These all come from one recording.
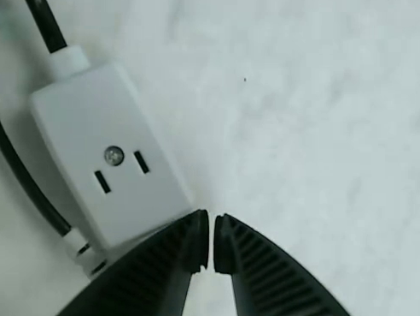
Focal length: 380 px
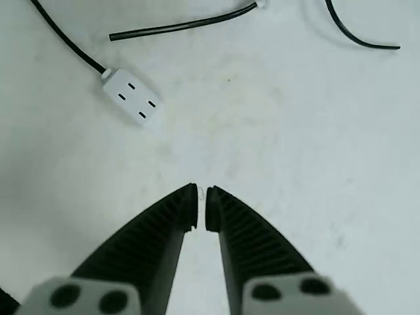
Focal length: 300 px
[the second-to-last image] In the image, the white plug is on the left.
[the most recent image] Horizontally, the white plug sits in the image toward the left.
